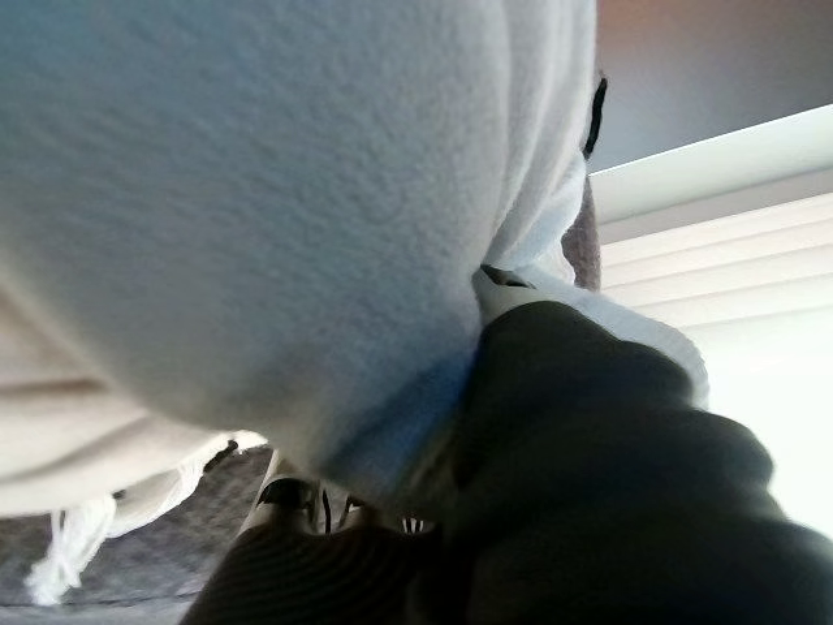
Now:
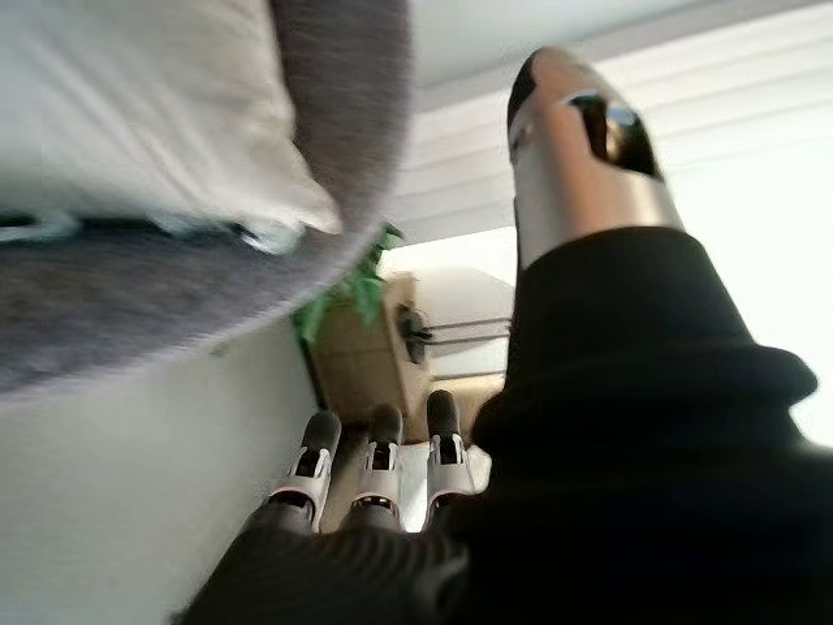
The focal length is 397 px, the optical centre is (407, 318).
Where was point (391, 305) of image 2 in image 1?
hidden
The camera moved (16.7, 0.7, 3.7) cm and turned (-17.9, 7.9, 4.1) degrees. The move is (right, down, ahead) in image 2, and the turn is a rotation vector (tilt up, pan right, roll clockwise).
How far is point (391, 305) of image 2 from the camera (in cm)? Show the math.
Same point in image 1: hidden, so can't triangulate
Depth by eye ≈ 146.4 cm
